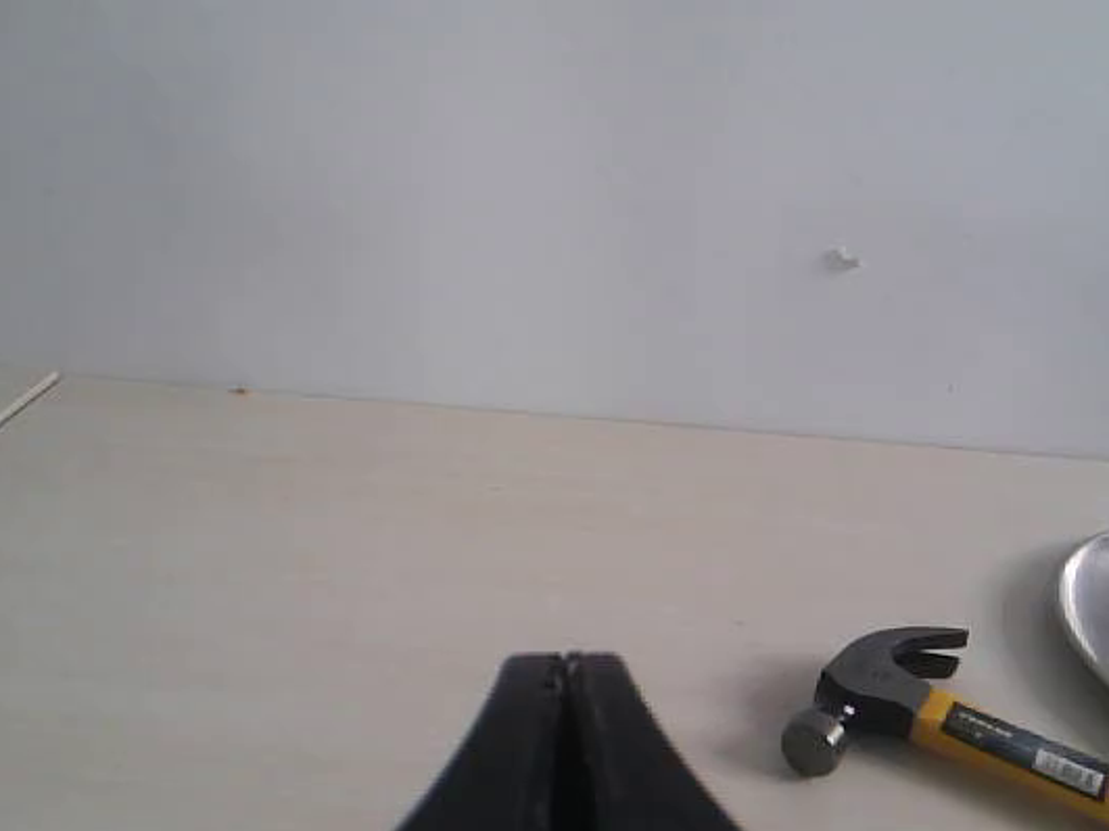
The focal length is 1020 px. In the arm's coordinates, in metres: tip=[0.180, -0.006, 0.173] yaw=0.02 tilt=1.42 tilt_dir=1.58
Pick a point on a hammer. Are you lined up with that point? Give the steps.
Hammer: at (980, 731)
Where the gripper would land, going straight down: below the picture
Offset right in the picture ≈ 0.180 m
Offset up in the picture ≈ 0.214 m
Picture right, in the arm's axes = (cos(yaw), sin(yaw)) = (cos(0.02), sin(0.02)) = (1.000, 0.020)
Picture up, in the arm's axes = (-sin(yaw), cos(yaw)) = (-0.020, 1.000)
Move = offset right × picture right + offset up × picture up = 0.180 × (1.000, 0.020) + 0.214 × (-0.020, 1.000) = (0.176, 0.218) m
Goal = tip + move = (0.180, -0.006) + (0.176, 0.218) = (0.356, 0.212) m
Distance to move = √(0.176² + 0.218²) = 0.280 m
Lined up (within 0.02 m)? 0.280 ≥ 0.02, so no
